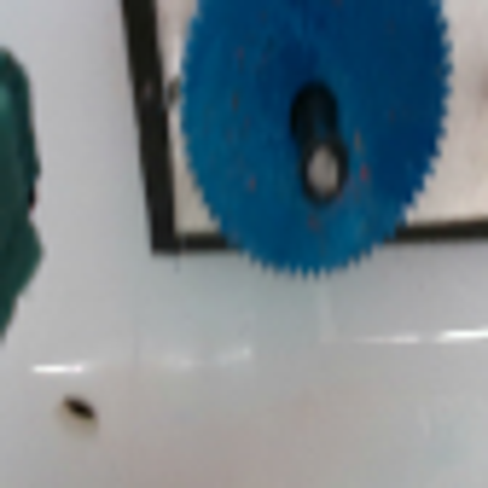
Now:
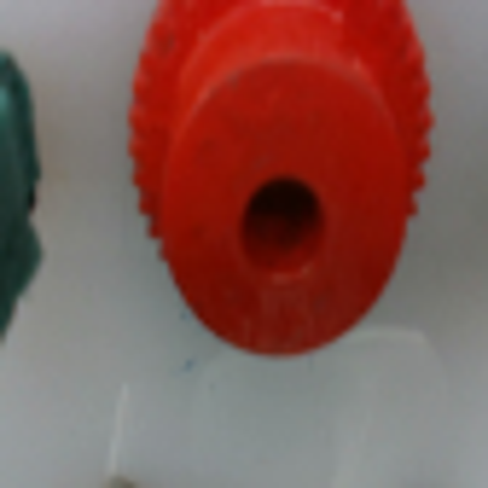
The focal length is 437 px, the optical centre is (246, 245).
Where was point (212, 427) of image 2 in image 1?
[326, 332]
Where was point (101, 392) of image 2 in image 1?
[224, 308]
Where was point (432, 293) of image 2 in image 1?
out of view
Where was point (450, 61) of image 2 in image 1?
out of view
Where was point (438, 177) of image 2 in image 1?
out of view
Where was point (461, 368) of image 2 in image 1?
out of view
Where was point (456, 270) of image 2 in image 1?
out of view
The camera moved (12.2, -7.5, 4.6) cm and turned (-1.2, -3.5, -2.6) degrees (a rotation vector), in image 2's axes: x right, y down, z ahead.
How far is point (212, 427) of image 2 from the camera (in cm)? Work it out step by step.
In image 1: (326, 332)
Lens distortion: too large to triangulate
Depth ≈ 34.0 cm
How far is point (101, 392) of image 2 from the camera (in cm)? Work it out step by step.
In image 1: (224, 308)
Lens distortion: too large to triangulate
Depth ≈ 33.9 cm
